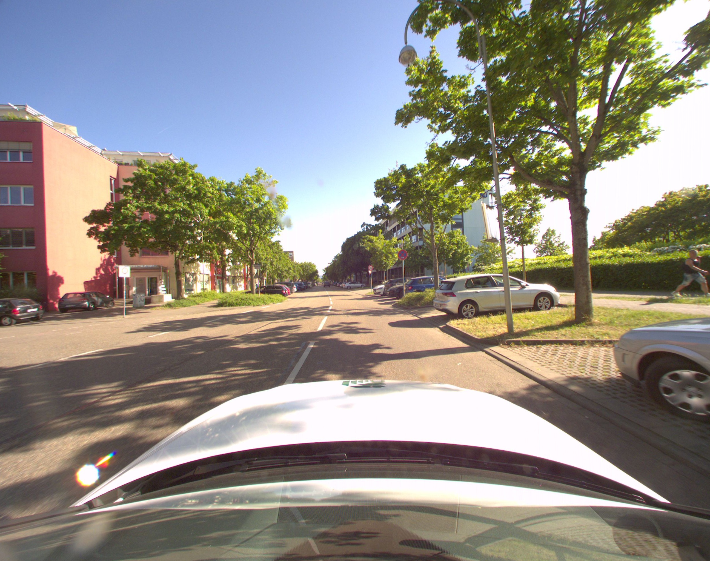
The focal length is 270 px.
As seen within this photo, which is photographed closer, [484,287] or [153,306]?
[484,287]

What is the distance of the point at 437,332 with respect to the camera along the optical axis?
25.3 feet

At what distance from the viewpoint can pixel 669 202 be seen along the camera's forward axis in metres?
21.6

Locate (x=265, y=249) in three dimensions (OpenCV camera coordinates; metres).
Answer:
(-14.63, -4.48, 41.12)

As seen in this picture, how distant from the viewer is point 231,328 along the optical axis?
371 inches

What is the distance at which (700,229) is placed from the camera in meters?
20.1

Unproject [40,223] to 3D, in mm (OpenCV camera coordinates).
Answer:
(-25471, -4386, 21149)

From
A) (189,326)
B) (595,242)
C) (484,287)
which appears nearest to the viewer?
(484,287)

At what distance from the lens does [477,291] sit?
8.97 m

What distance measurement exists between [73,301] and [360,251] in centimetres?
4258

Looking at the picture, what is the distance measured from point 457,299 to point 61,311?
96.3 ft

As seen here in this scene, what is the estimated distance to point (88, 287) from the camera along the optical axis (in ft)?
81.5

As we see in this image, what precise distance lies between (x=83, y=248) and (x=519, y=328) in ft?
113

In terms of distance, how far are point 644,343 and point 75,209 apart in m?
36.1

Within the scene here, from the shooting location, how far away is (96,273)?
25.7 m

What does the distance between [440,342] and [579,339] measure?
2704 mm

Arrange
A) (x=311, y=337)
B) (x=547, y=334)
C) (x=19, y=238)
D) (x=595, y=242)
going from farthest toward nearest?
(x=595, y=242), (x=19, y=238), (x=311, y=337), (x=547, y=334)

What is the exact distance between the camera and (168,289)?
29746 millimetres

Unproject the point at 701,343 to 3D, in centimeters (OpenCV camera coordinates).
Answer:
(324, 60, 252)

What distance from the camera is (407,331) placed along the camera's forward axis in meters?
7.81

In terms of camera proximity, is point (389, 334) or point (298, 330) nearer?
point (389, 334)

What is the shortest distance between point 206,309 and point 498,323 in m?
17.9
